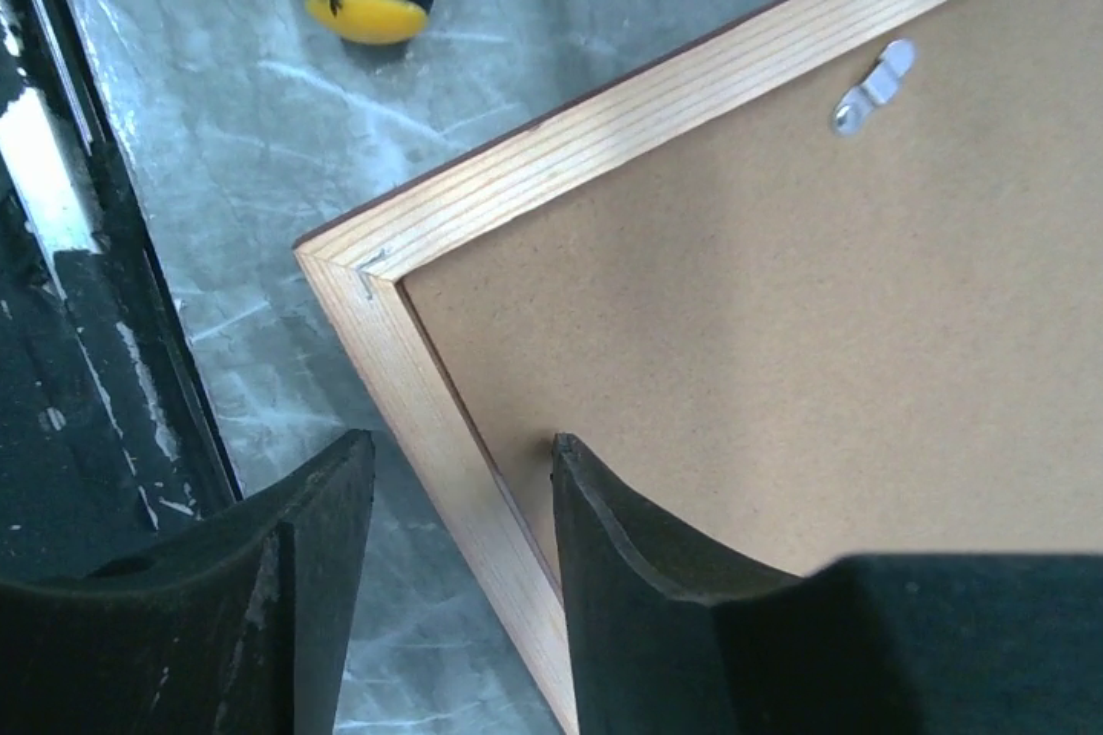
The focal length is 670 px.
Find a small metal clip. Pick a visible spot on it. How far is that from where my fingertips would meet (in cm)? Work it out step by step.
Where the fingertips would meet: pixel (459, 448), depth ≈ 14.9 cm
Small metal clip: pixel (872, 92), depth ≈ 14.5 cm
Ahead = object depth − fingertip depth = 14.5 − 14.9 = -0.4 cm
Right of the fingertips ≈ 9.1 cm
Down from the fingertips ≈ -7.9 cm
Straight-line distance = √(ahead² + right² + down²) = √((-0.4)² + 9.1² + (-7.9)²) = 12.1 cm
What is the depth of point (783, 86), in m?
0.14
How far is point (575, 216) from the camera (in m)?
0.14
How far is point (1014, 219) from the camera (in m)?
0.17
